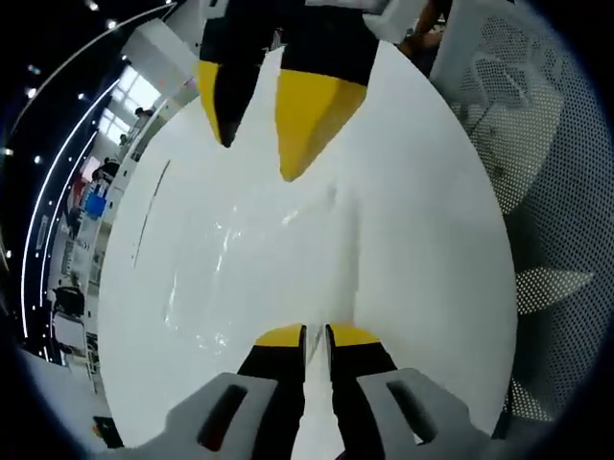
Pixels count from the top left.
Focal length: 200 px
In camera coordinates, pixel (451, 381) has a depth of 8.9 centimeters.
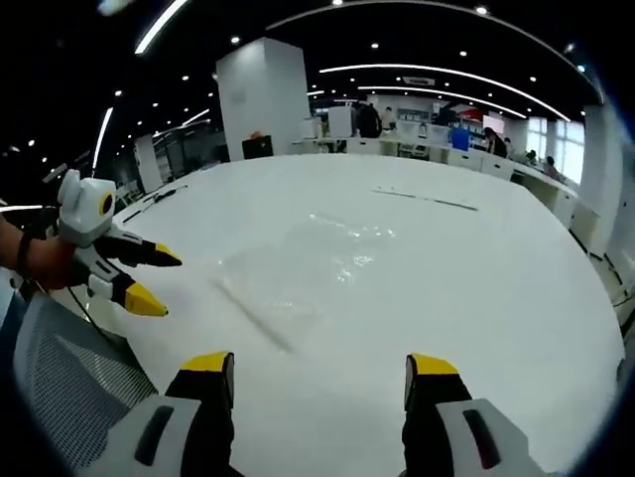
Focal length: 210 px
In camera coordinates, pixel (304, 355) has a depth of 17.3 centimeters.
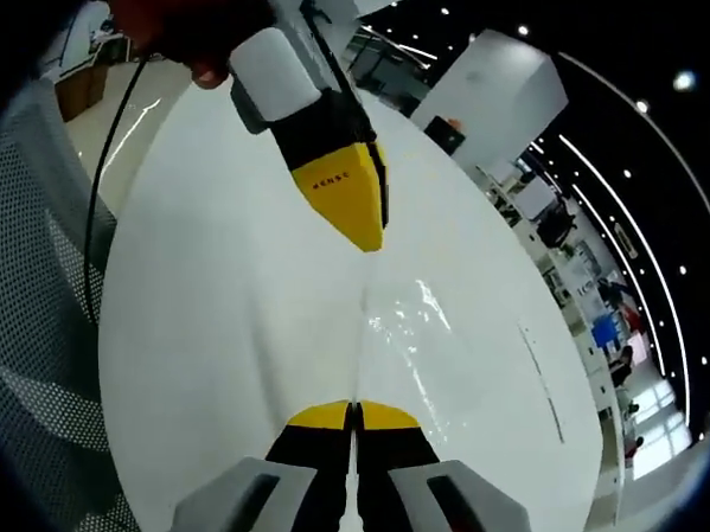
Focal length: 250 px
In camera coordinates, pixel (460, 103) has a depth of 148.0 centimeters.
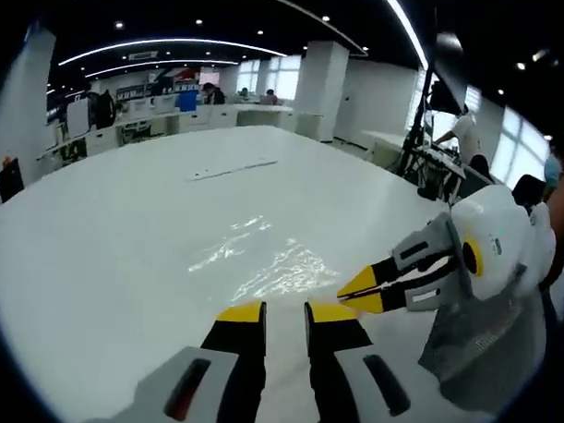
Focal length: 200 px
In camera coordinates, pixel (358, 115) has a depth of 382.8 centimeters.
